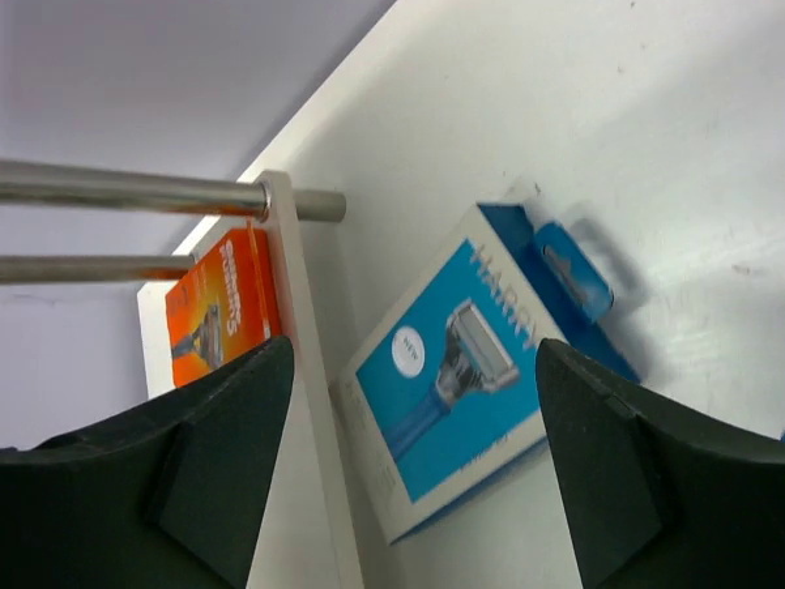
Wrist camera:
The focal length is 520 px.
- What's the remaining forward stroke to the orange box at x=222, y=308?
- approx. 132 mm
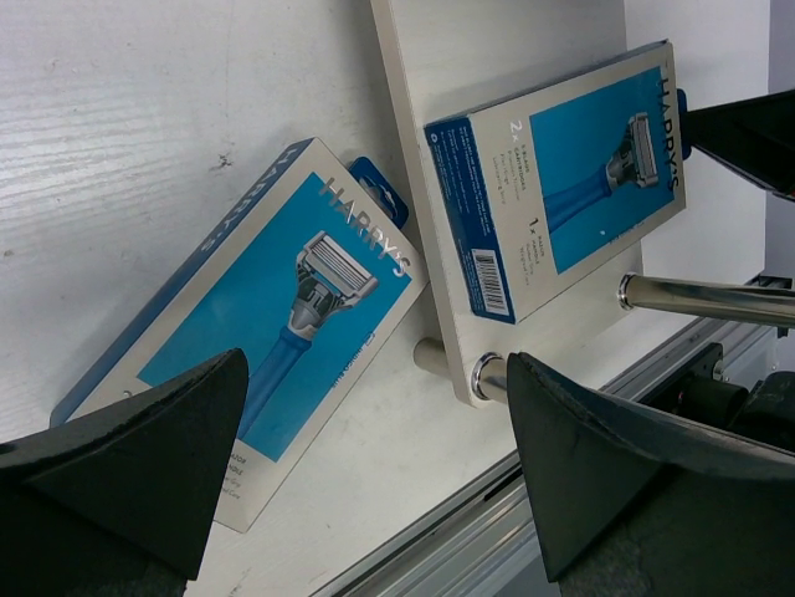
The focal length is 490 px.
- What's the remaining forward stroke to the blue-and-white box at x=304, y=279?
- approx. 95 mm
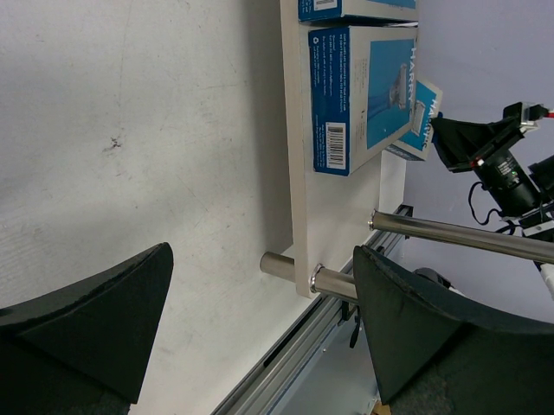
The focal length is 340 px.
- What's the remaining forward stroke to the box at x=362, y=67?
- approx. 177 mm
